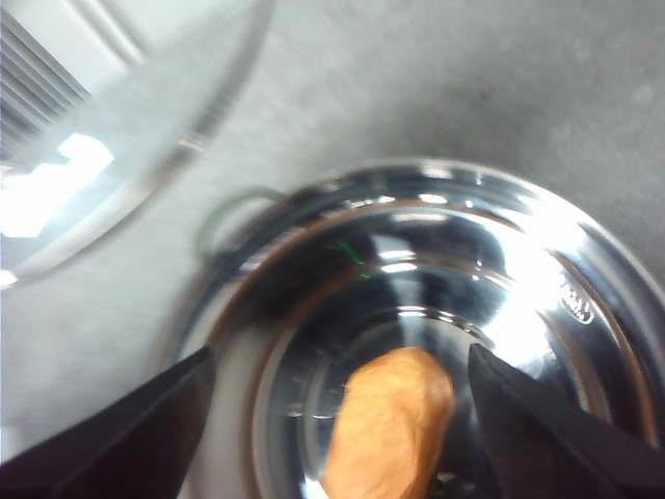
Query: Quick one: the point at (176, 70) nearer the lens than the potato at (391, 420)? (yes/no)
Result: no
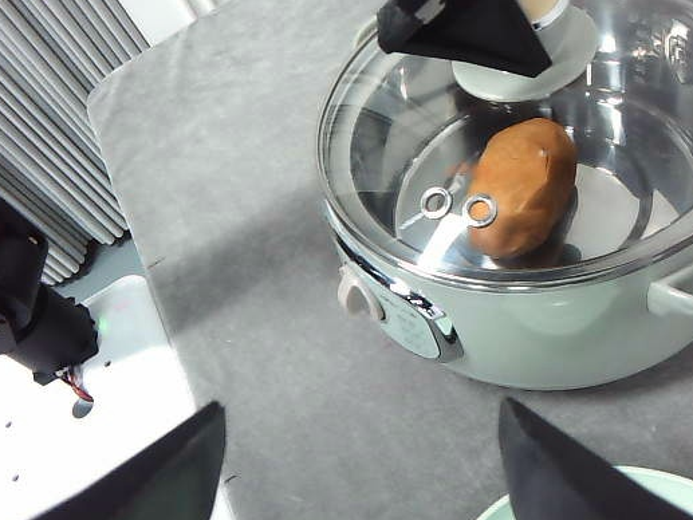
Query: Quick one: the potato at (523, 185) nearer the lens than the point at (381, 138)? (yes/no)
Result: yes
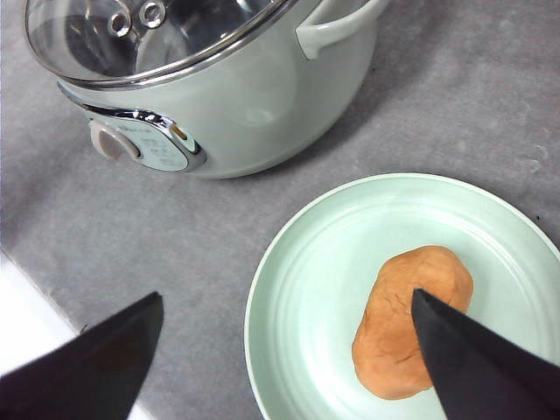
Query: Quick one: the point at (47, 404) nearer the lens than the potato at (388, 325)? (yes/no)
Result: yes
